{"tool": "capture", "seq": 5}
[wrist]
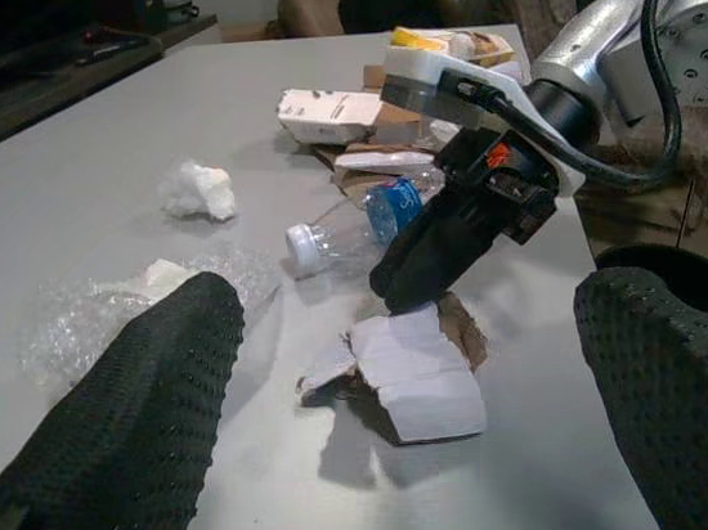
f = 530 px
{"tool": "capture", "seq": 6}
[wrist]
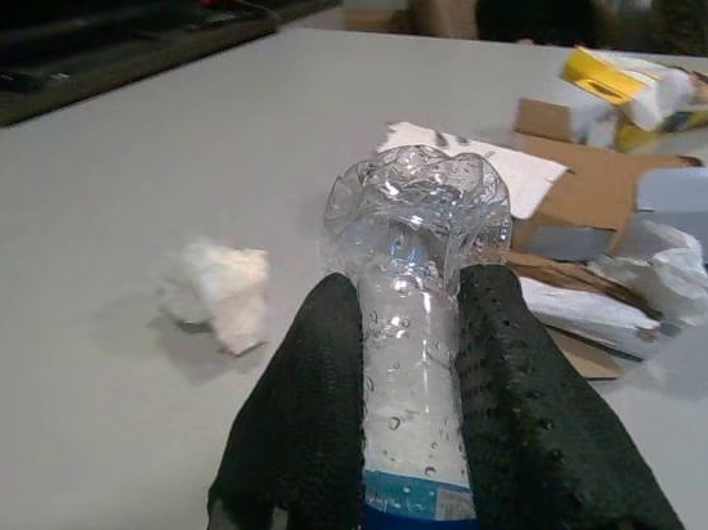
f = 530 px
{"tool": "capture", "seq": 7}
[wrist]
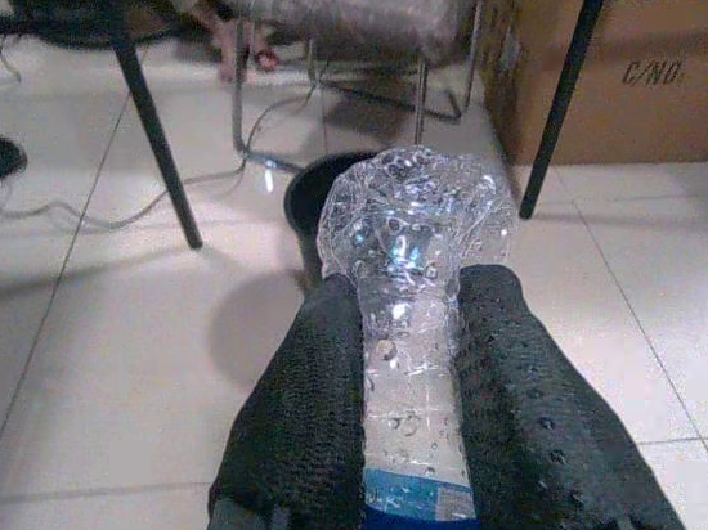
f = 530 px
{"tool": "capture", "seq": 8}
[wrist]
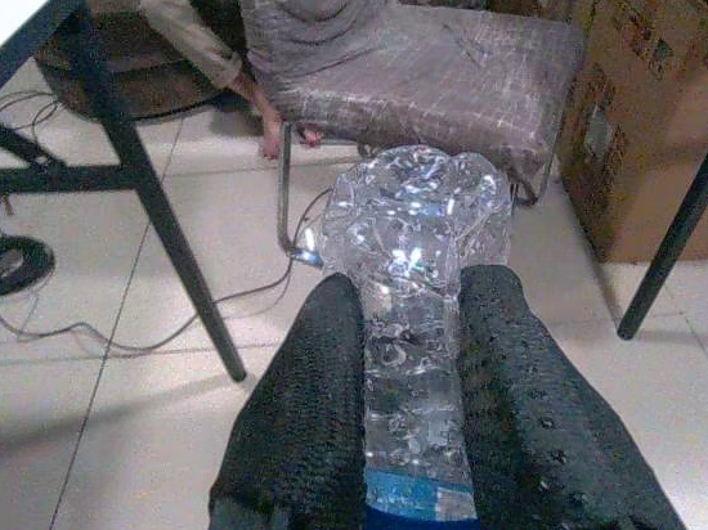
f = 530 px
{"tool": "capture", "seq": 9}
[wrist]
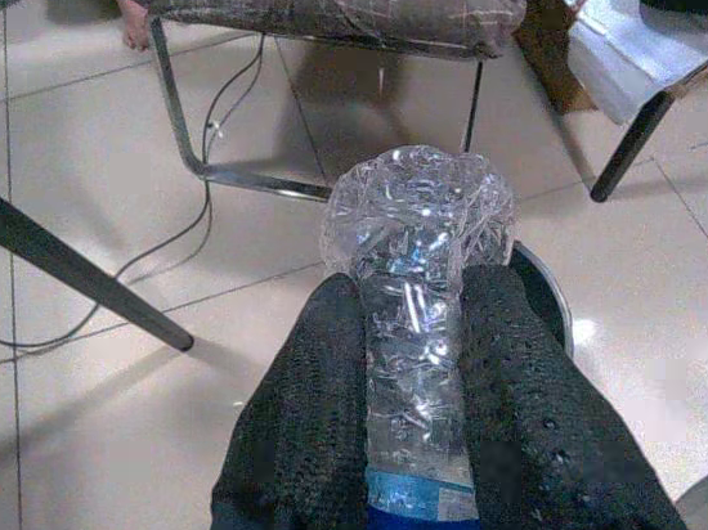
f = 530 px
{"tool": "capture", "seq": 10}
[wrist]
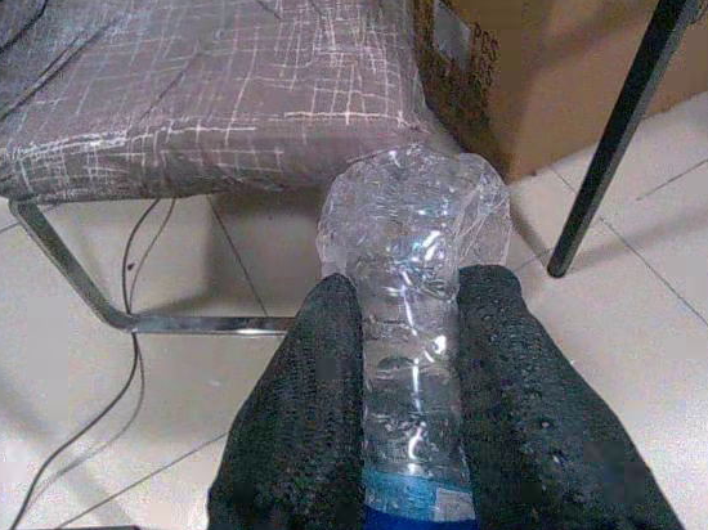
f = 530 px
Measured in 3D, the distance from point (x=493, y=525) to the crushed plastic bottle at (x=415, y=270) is 4.8 cm.
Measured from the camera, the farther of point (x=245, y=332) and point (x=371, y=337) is point (x=245, y=332).
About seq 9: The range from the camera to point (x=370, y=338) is 9.7 cm.
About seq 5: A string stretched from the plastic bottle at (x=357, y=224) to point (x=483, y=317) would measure 10.3 cm.
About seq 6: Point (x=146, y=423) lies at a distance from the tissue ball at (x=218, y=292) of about 6.5 cm.
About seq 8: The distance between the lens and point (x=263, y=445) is 6.1 cm.
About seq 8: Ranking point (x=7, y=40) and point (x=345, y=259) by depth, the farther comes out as point (x=7, y=40).
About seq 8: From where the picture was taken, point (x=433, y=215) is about 10.9 cm away.
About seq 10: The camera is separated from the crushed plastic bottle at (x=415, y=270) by 10.0 cm.
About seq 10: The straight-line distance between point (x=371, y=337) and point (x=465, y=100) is 79.9 cm.
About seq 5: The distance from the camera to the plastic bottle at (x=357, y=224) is 35.3 cm.
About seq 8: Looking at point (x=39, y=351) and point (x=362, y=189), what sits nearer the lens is point (x=362, y=189).
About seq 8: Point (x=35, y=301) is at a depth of 106.2 cm.
